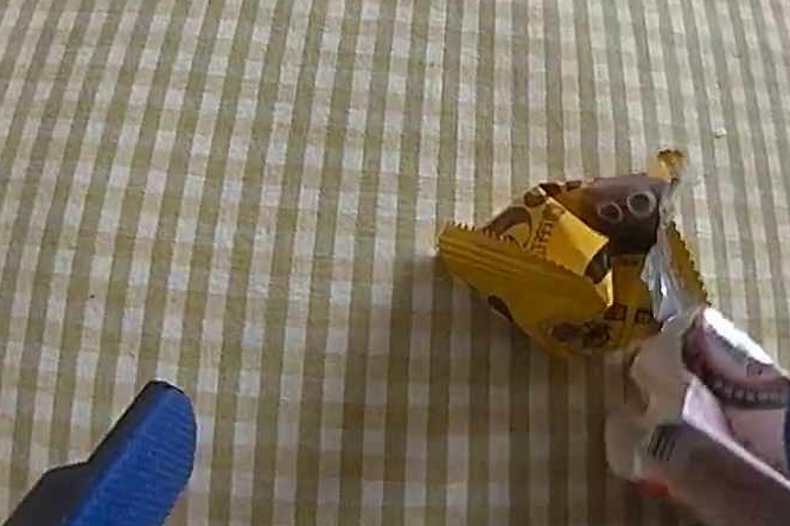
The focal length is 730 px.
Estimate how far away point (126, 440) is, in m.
0.089
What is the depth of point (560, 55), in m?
0.221
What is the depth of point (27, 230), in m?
0.160
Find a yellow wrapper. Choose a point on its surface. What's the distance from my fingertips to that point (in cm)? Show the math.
Where the fingertips would meet: pixel (491, 370), depth ≈ 13.1 cm
Yellow wrapper: pixel (559, 263), depth ≈ 15.8 cm
Ahead = object depth - fingertip depth = 15.8 - 13.1 = 2.7 cm
Right of the fingertips ≈ 1.5 cm
Down from the fingertips ≈ -1.7 cm
Distance = √(ahead² + right² + down²) = √(2.7² + 1.5² + (-1.7)²) = 3.5 cm
